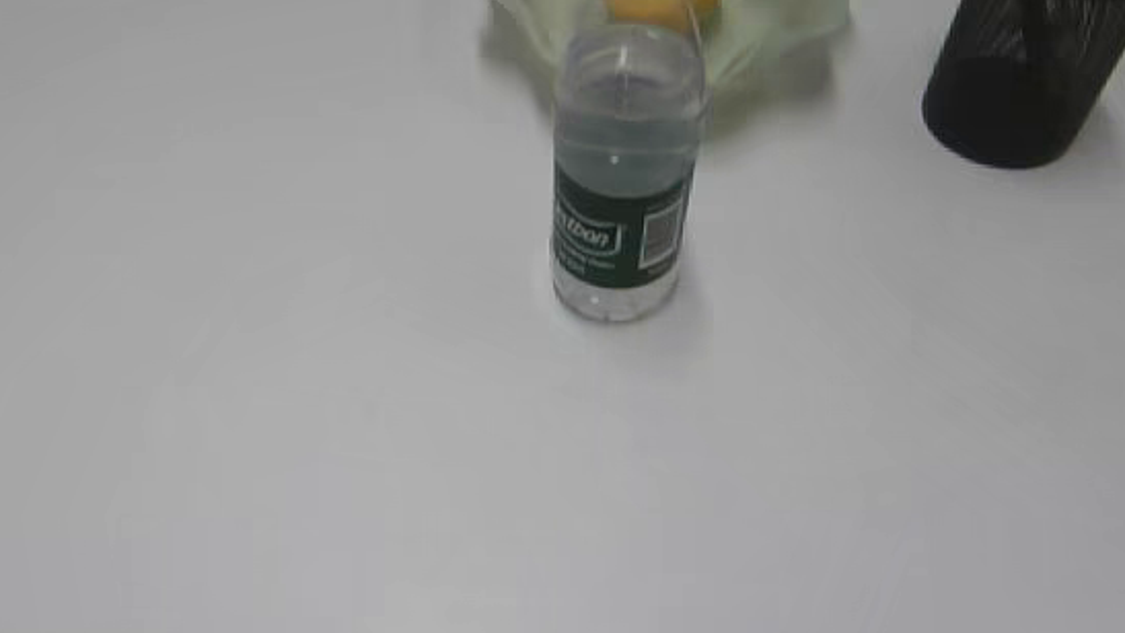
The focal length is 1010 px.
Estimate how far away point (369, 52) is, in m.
0.57
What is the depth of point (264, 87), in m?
0.55
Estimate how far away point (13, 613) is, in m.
0.38
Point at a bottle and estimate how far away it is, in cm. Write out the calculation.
Position in the image: (624, 177)
Edge pixels: (553, 155), (695, 158)
Span in the image = √((695 − 553)² + (158 − 155)²) = 142 px
Actual span ≈ 5.5 cm
Depth = focal length × actual span / span in the image = 1010 × 5.5 / 142 = 39.1 cm
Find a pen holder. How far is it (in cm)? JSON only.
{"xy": [1023, 72], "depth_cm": 47.5}
